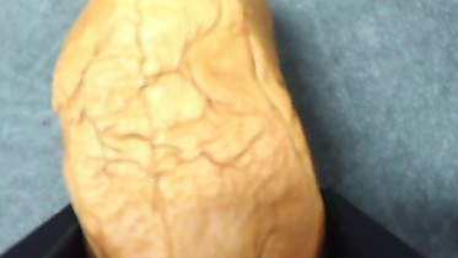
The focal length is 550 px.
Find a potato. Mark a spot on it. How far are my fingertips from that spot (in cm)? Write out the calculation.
Where the fingertips would meet: pixel (210, 209), depth ≈ 12.3 cm
Potato: pixel (189, 170), depth ≈ 9.4 cm
Forward = object depth - fingertip depth = 9.4 - 12.3 = -2.9 cm
Right of the fingertips ≈ -0.4 cm
Down from the fingertips ≈ -1.4 cm
Total distance = √(forward² + right² + down²) = √((-2.9)² + (-0.4)² + (-1.4)²) = 3.2 cm
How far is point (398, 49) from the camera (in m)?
0.148
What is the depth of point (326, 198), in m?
0.116
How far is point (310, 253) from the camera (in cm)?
9.8
